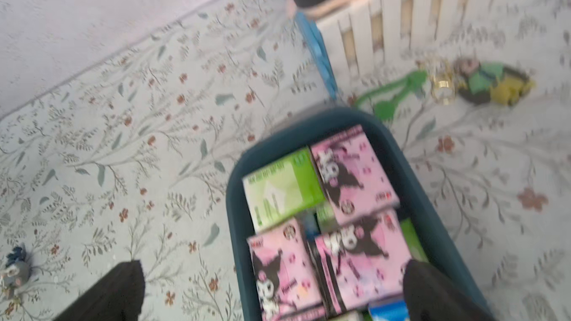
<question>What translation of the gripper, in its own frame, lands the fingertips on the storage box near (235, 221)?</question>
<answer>36 mm to the left, 109 mm down and 132 mm forward</answer>
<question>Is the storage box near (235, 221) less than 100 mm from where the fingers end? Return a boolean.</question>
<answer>false</answer>
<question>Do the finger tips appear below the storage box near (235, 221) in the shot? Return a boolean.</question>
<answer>true</answer>
